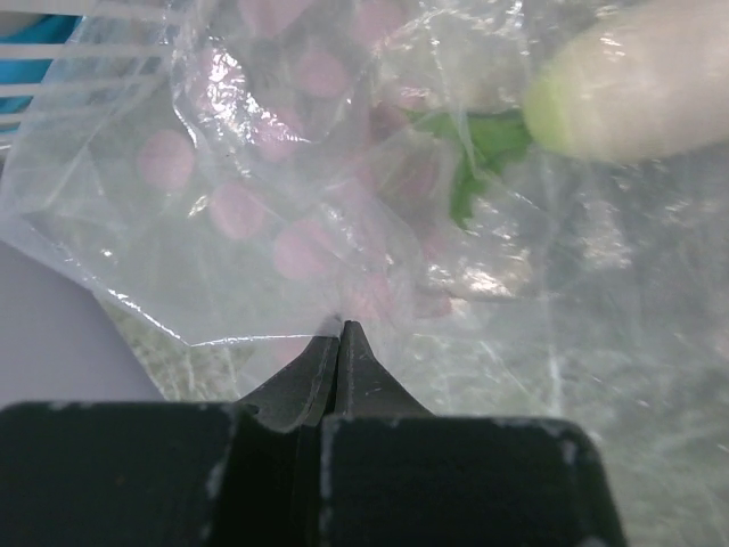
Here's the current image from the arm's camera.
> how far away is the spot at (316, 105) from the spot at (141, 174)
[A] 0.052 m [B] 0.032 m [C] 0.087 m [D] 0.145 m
[D] 0.145 m
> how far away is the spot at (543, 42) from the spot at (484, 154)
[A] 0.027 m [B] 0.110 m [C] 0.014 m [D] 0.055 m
[D] 0.055 m
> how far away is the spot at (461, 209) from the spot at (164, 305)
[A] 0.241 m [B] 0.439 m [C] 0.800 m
[A] 0.241 m
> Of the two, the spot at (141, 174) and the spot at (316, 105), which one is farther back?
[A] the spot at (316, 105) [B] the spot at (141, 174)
[B] the spot at (141, 174)
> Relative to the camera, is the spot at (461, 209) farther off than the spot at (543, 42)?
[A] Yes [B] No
[A] Yes
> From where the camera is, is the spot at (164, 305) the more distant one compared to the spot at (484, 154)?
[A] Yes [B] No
[A] Yes
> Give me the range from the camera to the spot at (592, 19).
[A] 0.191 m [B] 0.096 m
[A] 0.191 m
